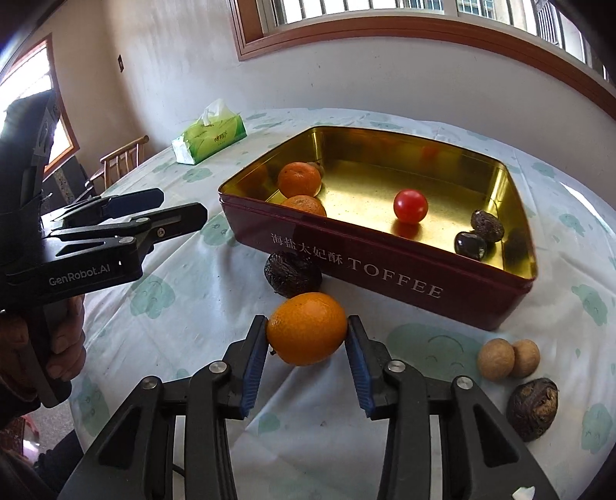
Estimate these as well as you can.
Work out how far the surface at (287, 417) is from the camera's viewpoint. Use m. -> 0.106
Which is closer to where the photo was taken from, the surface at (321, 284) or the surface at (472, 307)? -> surface at (472, 307)
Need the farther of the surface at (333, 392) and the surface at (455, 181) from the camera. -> surface at (455, 181)
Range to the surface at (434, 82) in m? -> 0.398
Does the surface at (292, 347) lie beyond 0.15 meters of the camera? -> No.
